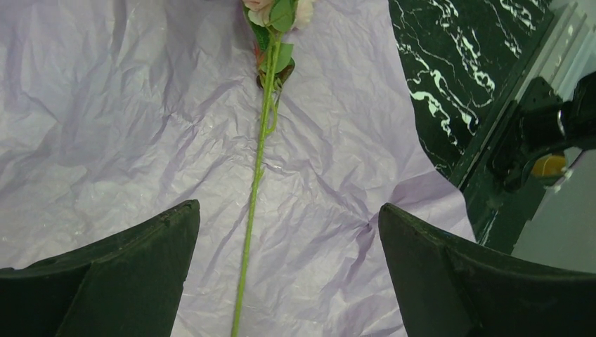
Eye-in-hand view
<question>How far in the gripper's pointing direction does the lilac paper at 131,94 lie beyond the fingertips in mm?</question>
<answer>about 147 millimeters</answer>
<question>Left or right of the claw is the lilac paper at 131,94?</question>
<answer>left</answer>
